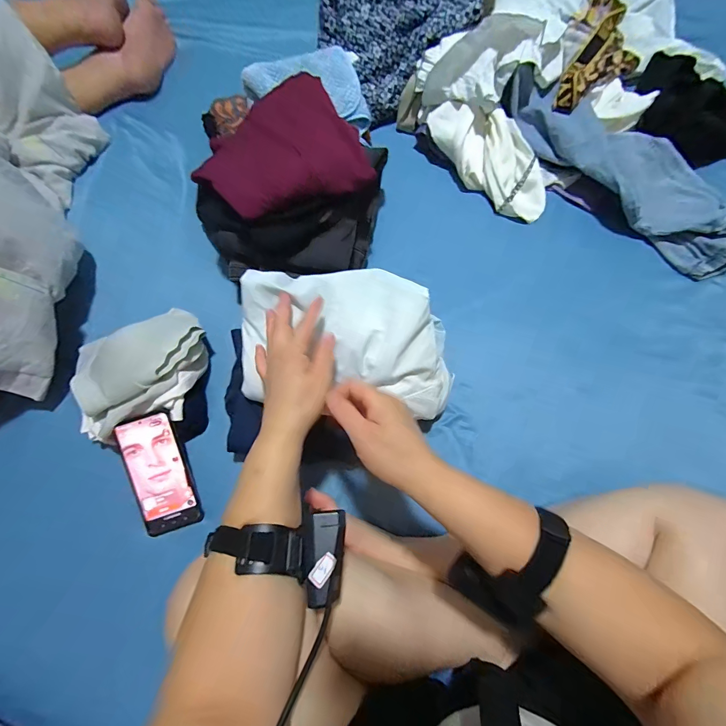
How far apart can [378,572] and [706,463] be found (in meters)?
0.525

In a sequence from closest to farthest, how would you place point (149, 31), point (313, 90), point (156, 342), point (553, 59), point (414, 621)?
point (414, 621)
point (313, 90)
point (156, 342)
point (553, 59)
point (149, 31)

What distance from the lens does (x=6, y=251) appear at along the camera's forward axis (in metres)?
0.454

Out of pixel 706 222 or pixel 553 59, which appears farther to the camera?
pixel 553 59

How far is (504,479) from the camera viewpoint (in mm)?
495

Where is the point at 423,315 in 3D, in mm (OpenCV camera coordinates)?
(74, -58, 414)

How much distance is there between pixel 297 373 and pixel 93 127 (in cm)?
76.0

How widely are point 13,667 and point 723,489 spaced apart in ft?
3.535

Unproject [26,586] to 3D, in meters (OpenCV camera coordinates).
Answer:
(-0.535, 0.355, 0.542)

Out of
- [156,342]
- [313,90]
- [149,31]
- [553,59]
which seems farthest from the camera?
[149,31]

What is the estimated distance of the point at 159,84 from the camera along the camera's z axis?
2.476 feet

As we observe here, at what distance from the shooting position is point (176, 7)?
78.4 cm

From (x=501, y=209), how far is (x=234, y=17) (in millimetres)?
878

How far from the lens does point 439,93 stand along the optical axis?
0.582 m

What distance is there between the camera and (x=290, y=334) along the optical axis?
0.358 metres

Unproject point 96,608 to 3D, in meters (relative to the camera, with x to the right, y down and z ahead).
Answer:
(-0.447, 0.412, 0.572)

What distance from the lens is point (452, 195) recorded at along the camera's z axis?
632 millimetres

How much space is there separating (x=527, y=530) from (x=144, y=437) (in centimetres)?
48.8

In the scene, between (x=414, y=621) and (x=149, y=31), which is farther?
(x=149, y=31)

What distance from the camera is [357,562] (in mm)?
361

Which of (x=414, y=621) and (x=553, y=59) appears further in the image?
(x=553, y=59)

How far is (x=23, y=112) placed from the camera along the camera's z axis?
644mm

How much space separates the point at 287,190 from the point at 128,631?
75.8 cm
